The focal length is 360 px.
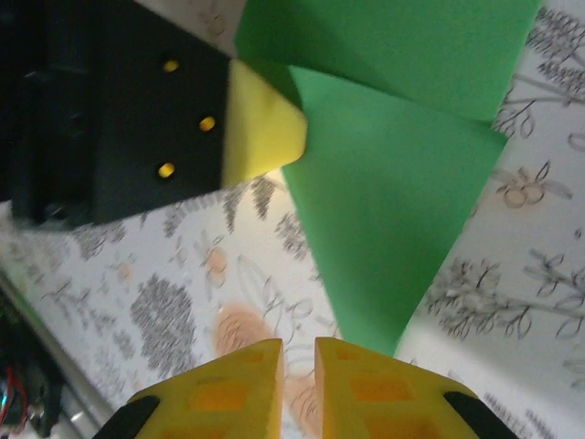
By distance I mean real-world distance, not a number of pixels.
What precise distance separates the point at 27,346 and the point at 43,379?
0.034 meters

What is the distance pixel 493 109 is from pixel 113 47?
98 millimetres

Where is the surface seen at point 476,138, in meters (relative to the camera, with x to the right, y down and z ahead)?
(0.050, -0.022, 0.098)

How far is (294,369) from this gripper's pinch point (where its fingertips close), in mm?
57

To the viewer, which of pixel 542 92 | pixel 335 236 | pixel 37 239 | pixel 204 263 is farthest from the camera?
pixel 37 239

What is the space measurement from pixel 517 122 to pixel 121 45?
102mm

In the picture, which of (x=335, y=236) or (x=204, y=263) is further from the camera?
(x=204, y=263)

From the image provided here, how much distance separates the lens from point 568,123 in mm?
87

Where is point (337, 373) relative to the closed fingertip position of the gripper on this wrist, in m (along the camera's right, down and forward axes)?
(0.007, -0.005, -0.023)

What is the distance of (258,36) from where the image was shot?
0.135m

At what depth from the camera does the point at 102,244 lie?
0.220 metres

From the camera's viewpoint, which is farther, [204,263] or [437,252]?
[204,263]

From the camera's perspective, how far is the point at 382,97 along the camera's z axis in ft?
0.364

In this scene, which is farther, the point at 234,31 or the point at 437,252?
the point at 234,31

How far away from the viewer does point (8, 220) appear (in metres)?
0.308

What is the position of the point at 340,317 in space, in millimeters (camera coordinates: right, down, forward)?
(16, 36, 129)

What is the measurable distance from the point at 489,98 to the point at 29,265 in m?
0.344

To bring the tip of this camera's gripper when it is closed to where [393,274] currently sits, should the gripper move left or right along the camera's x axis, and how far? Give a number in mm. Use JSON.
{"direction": "right", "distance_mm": 31}

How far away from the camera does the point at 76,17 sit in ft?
0.280

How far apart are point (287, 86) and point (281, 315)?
8.8 centimetres

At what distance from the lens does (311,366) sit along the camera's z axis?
0.139 metres

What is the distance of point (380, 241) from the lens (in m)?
0.117

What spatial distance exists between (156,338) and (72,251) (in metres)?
0.100

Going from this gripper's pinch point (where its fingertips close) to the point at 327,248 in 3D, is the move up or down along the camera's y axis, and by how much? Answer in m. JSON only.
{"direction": "up", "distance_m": 0.025}

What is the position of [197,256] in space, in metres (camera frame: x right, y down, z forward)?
(-0.046, 0.018, 0.170)

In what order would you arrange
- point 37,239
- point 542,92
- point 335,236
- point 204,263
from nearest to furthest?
1. point 542,92
2. point 335,236
3. point 204,263
4. point 37,239

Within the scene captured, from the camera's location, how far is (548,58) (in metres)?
0.087
